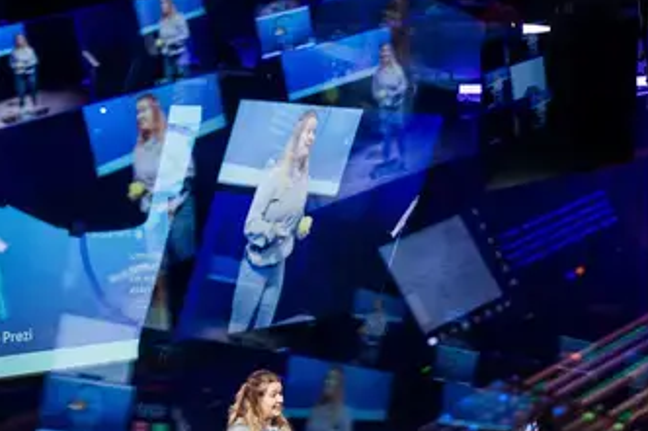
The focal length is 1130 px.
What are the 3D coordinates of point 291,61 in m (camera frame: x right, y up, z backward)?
(-0.18, 0.89, -6.60)

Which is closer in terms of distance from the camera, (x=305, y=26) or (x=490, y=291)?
(x=305, y=26)

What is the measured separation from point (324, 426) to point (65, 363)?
215cm

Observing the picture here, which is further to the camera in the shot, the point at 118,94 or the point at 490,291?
the point at 490,291

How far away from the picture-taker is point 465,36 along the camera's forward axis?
707 centimetres

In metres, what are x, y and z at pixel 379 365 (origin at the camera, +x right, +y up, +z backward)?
(0.38, -1.02, -7.64)

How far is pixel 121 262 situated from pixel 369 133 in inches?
70.5

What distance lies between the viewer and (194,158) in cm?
649

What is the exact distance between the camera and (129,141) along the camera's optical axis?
20.2 ft

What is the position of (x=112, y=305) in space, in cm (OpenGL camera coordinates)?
(-116, -49, -620)

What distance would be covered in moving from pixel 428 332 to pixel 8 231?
313 cm

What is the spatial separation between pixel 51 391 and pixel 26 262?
740 millimetres

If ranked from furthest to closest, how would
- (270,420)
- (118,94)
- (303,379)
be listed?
(303,379)
(118,94)
(270,420)

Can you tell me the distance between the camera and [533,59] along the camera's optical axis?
697 centimetres

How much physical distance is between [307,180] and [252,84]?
0.70 m

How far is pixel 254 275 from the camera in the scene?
6.89m

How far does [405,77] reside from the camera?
278 inches

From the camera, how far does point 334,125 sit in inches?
271

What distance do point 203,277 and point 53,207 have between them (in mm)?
1092

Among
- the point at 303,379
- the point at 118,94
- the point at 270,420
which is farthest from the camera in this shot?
the point at 303,379

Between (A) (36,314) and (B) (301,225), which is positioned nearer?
(A) (36,314)

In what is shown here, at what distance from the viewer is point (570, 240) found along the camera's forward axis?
25.8ft

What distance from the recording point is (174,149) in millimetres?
6371
